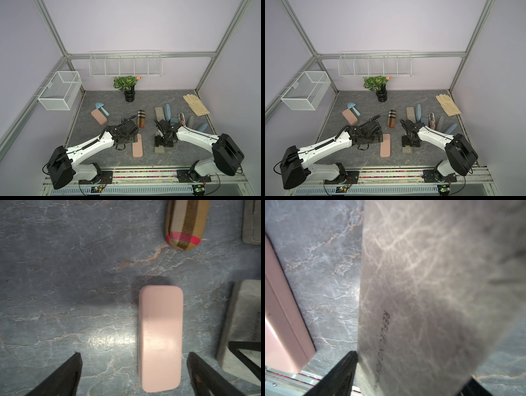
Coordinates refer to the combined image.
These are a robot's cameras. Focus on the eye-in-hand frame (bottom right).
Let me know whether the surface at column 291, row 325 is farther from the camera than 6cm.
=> yes
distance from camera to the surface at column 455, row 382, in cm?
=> 6.4cm
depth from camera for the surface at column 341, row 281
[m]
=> 0.106m
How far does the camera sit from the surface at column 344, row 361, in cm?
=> 8.4cm
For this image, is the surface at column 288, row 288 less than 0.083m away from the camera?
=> no
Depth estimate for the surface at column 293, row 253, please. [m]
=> 0.105m
